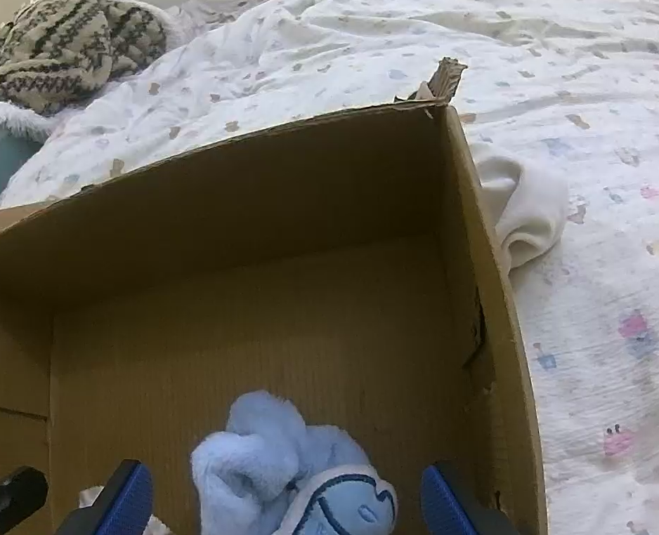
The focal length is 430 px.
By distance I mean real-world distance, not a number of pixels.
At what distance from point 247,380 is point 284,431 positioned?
0.061m

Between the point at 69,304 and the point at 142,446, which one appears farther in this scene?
the point at 69,304

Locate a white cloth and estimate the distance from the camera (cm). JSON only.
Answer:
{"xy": [526, 213], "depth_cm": 23.6}

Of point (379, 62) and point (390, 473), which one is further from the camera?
point (379, 62)

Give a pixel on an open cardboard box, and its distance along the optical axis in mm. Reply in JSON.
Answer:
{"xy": [505, 360], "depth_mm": 125}

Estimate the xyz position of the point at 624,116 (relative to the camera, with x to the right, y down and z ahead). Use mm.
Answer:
(321, -183, 373)

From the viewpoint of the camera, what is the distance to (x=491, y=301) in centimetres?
13.4

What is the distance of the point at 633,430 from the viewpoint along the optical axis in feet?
0.602

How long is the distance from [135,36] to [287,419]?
976mm

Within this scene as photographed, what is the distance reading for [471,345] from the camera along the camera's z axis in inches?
7.16

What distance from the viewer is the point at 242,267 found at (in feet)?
0.846

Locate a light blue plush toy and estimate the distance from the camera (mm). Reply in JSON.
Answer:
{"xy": [287, 500], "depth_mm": 155}

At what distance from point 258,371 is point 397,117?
151 mm

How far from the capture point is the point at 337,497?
5.93 inches

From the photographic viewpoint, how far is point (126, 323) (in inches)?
10.25

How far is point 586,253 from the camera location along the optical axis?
0.261m

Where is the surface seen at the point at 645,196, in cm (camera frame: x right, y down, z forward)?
(25.6, -7.3, 28.2)

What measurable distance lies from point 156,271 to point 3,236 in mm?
96

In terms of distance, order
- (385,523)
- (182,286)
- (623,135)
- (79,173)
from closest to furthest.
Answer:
1. (385,523)
2. (182,286)
3. (623,135)
4. (79,173)

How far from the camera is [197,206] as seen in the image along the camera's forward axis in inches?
7.72
